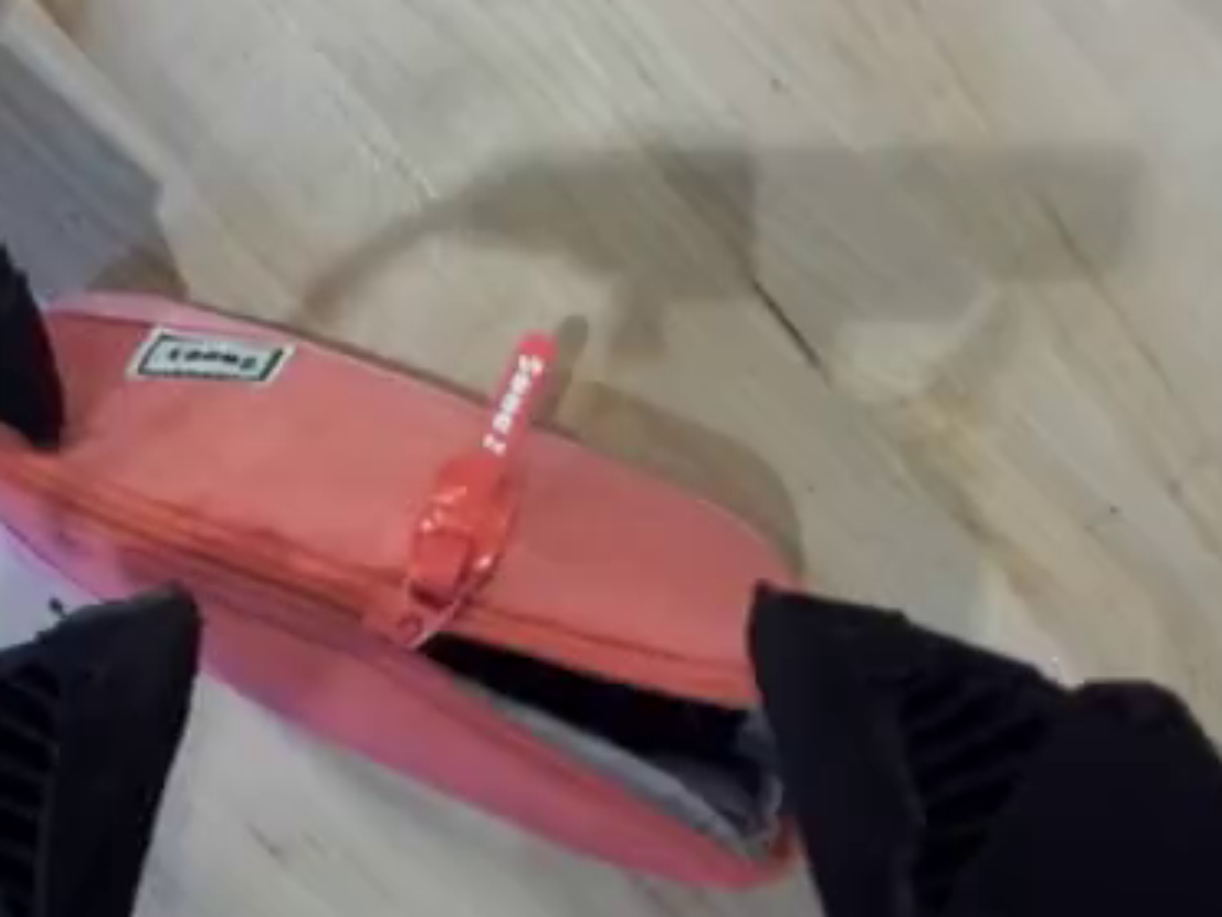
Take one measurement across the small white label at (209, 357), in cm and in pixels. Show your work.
Actual span ≈ 3.3 cm
Edge pixels: (140, 352), (284, 364)
Span in pixels = √((284 − 140)² + (364 − 352)²) = 144 px
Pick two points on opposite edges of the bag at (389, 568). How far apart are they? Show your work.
Actual span ≈ 8.0 cm
Edge pixels: (316, 729), (468, 398)
Span in pixels = √((468 − 316)² + (729 − 398)²) = 364 px
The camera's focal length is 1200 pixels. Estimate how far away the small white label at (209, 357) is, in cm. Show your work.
Depth = focal length × actual span / span in pixels = 1200 × 3.3 / 144 = 27.5 cm
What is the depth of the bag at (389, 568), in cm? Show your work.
Depth = focal length × actual span / span in pixels = 1200 × 8.0 / 364 = 26.4 cm
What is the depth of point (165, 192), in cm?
31.5
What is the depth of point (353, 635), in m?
0.249
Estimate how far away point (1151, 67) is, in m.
0.290
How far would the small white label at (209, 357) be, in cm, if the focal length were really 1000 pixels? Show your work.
Depth = focal length × actual span / span in pixels = 1000 × 3.3 / 144 = 22.9 cm
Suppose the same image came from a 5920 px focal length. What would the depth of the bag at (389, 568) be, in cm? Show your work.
Depth = focal length × actual span / span in pixels = 5920 × 8.0 / 364 = 130.1 cm
